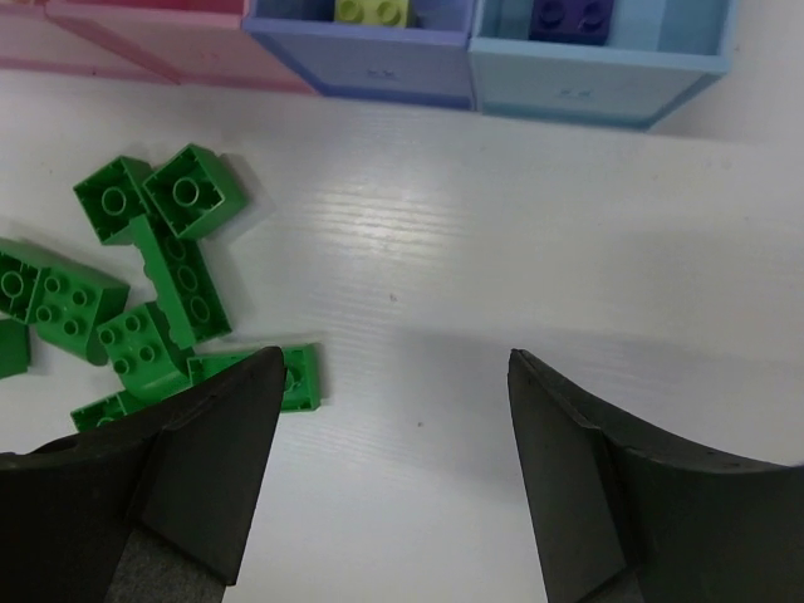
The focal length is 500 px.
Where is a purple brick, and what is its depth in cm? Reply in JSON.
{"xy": [570, 21], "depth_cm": 19.8}
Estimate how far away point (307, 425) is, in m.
0.248
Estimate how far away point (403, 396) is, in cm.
23.8
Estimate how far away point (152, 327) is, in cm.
23.7
